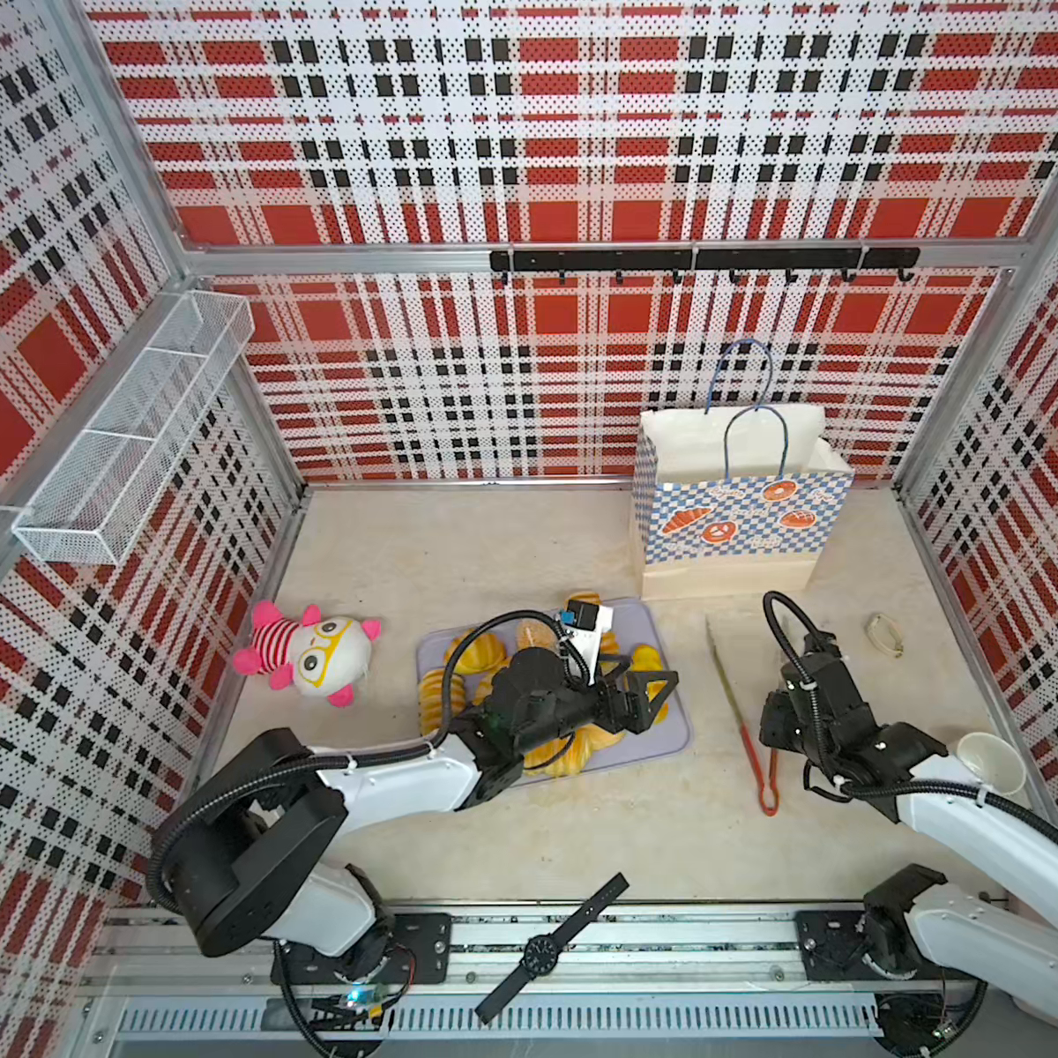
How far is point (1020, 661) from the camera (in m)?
0.97
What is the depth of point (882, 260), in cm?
89.9
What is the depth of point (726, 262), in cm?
90.1
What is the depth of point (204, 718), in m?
0.98
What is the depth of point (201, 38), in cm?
73.0
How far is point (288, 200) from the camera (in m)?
0.86
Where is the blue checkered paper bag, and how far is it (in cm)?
(736, 492), 88.8 cm
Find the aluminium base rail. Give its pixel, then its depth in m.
(630, 973), 0.740 m
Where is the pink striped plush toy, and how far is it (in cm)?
(315, 653), 91.7 cm
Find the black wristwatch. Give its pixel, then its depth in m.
(542, 954), 0.741 m
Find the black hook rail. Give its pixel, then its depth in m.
(617, 262), 0.899 m
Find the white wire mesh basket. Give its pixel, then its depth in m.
(91, 508), 0.692 m
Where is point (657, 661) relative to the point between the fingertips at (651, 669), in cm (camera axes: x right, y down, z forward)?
2.9, 2.1, 17.3
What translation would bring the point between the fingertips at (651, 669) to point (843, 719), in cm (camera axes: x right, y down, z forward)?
17.3, 2.1, -15.3
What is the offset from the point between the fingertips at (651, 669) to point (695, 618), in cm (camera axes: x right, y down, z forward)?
9.5, -3.9, 22.0
